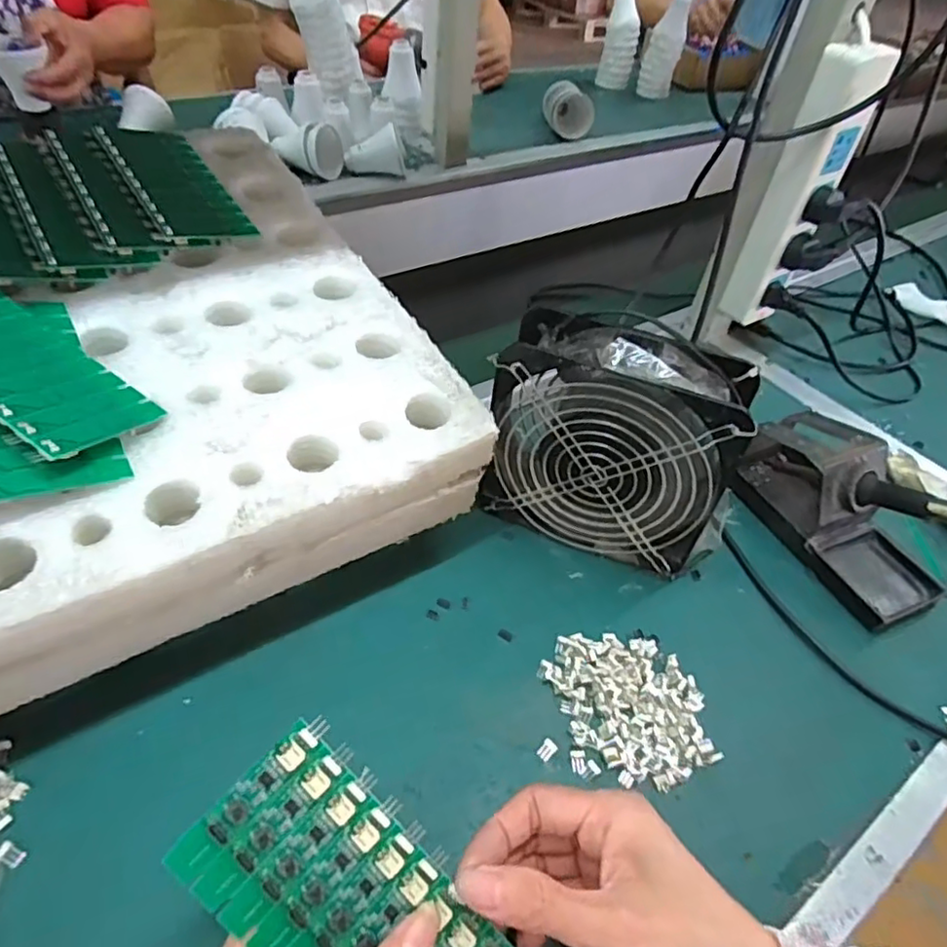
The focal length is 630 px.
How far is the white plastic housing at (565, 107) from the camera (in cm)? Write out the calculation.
Edge pixels: (567, 79), (567, 141)
Physical size ≈ 10.4 cm
Size in the image = 141 - 79 = 62 px
Distance = focal length * physical size / size in the image = 630 * 10.4 / 62 = 105.7 cm
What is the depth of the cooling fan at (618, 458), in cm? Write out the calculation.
Edge pixels: (495, 359), (753, 437)
Physical size ≈ 17.5 cm
Size in the image = sqrt((753 - 495)^2 + (437 - 359)^2) = 270 px
Distance = focal length * physical size / size in the image = 630 * 17.5 / 270 = 40.8 cm
